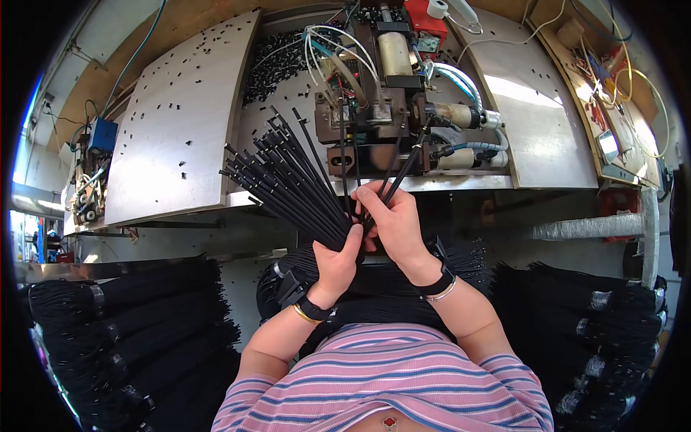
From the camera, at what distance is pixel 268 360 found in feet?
0.97

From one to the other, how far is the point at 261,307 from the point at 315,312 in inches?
13.76

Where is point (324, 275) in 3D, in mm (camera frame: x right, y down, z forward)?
(-39, 81, 316)

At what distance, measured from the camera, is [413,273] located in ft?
0.94

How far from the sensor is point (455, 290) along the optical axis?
0.29 m

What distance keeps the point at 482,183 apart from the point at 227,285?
1.24 meters

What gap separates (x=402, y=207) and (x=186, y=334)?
728 mm

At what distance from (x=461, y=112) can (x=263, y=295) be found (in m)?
0.62

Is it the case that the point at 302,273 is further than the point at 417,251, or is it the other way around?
the point at 302,273

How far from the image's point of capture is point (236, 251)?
104.0cm

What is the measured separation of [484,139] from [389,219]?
13.77 inches

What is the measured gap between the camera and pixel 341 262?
0.960ft

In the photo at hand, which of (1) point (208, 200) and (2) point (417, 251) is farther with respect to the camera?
(1) point (208, 200)

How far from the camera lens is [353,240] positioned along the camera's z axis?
0.29m

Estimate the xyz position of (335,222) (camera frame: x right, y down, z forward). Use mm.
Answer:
(-19, 2, 274)

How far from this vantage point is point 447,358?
203mm

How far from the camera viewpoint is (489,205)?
946mm

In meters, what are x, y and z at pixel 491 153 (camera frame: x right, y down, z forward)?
(0.196, -0.094, 0.252)

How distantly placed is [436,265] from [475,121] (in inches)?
8.49

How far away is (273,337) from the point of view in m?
0.32
